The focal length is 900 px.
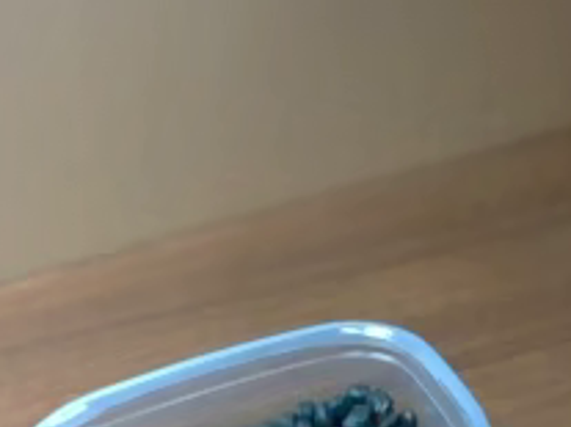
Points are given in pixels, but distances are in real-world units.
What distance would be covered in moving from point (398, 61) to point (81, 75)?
22.2cm

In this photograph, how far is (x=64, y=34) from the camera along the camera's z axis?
0.576m

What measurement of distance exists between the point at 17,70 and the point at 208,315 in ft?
0.671

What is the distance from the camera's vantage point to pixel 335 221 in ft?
2.023

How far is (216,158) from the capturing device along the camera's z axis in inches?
24.93

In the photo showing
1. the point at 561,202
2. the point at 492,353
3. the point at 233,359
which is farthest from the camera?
the point at 561,202

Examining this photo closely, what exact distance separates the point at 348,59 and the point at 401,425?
0.352 metres

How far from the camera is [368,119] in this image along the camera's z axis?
652 mm

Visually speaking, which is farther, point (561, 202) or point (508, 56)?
point (508, 56)

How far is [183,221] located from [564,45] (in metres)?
0.312

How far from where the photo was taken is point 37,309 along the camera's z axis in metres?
0.577

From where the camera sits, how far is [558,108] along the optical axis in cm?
68.9

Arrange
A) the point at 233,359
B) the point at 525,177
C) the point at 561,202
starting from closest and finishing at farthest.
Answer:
the point at 233,359, the point at 561,202, the point at 525,177

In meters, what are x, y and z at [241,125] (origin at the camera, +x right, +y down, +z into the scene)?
(-0.031, -0.062, 0.629)

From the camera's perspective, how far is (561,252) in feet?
1.717

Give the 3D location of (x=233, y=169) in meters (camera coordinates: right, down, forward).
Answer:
(-0.037, -0.031, 0.639)

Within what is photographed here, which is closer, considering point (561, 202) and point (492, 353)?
point (492, 353)

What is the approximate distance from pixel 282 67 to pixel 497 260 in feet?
0.665

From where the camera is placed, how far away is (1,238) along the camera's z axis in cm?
61.5

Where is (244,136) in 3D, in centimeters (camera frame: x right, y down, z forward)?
(-2.9, -5.4, 63.2)

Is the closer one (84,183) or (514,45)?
(84,183)

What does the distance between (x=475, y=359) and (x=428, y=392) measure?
0.417 feet

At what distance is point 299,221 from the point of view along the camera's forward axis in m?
0.627
